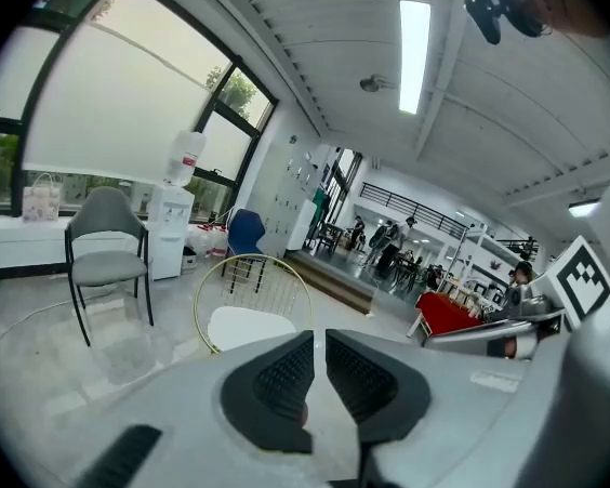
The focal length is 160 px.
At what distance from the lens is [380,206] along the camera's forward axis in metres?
5.727

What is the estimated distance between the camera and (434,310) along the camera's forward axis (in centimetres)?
151.2

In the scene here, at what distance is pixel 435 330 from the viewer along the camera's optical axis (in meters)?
1.274

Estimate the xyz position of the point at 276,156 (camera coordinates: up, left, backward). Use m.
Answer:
(1.212, 0.402, -2.121)

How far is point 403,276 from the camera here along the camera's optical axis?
4.117m

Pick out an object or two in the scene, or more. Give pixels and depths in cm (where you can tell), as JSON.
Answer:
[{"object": "cushion", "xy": [248, 327], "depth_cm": 66.6}, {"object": "chair", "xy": [204, 281]}]

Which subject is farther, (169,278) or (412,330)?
(412,330)

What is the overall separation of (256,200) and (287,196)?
1.442 ft

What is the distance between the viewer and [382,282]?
134.07 inches

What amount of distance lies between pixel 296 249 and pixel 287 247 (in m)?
0.349

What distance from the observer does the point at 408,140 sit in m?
2.147

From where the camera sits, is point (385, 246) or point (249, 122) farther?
point (385, 246)

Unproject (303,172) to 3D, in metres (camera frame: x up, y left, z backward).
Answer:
(1.107, 0.031, -2.437)

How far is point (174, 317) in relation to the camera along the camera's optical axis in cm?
96.7

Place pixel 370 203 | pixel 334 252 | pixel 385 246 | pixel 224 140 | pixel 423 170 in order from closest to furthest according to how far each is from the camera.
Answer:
pixel 224 140 < pixel 423 170 < pixel 385 246 < pixel 334 252 < pixel 370 203

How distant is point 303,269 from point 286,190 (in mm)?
1357

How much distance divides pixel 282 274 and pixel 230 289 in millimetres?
1080

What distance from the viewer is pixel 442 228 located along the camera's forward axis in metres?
5.002
